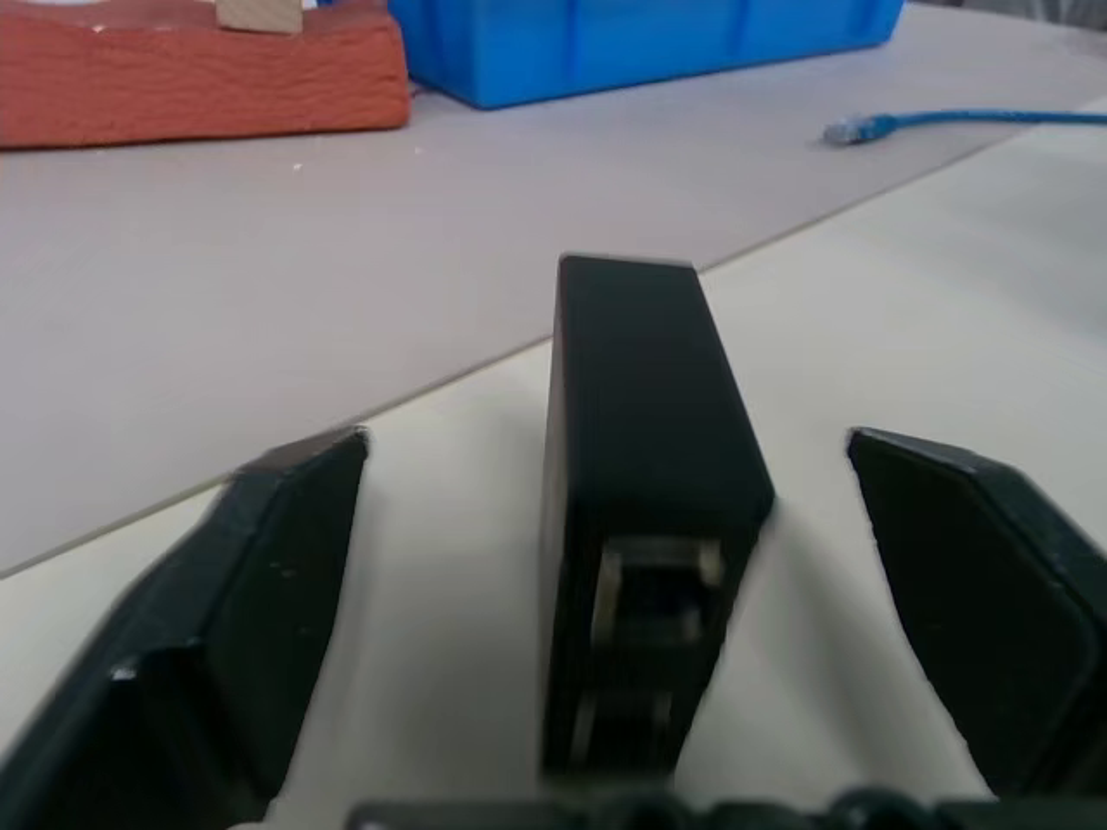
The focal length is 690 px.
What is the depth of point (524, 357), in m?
0.170
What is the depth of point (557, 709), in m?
0.079
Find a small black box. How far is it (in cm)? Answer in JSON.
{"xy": [644, 476], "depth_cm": 6.3}
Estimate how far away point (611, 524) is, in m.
0.063
